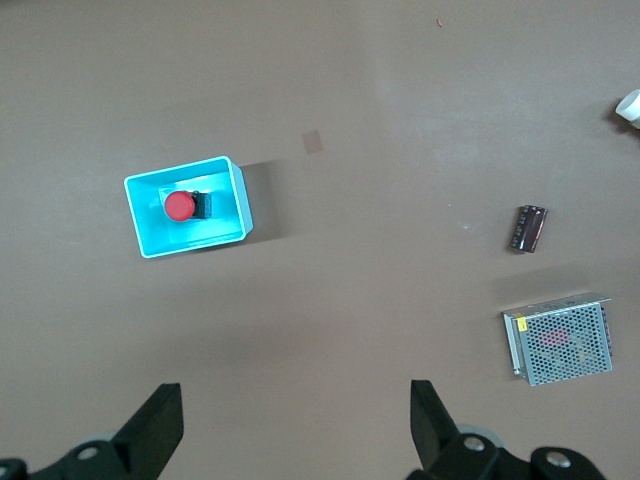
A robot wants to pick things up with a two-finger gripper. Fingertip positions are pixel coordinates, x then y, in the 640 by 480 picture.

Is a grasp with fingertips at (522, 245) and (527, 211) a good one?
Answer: No

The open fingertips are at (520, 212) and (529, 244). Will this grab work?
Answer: No

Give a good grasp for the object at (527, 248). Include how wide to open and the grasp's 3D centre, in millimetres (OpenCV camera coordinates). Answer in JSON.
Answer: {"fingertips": [[506, 226], [545, 229]], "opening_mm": 54, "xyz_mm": [280, -23, 532]}

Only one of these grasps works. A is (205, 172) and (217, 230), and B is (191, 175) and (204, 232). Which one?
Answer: B

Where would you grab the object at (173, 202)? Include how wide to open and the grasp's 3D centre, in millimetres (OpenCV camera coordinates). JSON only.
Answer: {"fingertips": [[186, 183], [189, 227]], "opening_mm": 58, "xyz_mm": [-180, -52, 517]}

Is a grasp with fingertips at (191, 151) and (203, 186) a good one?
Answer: Yes

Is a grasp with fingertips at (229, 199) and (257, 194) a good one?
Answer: Yes

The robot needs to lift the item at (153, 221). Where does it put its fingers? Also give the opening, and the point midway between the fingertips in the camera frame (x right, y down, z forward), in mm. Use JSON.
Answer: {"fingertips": [[188, 149], [201, 189]], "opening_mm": 56, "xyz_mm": [-172, -101, 520]}

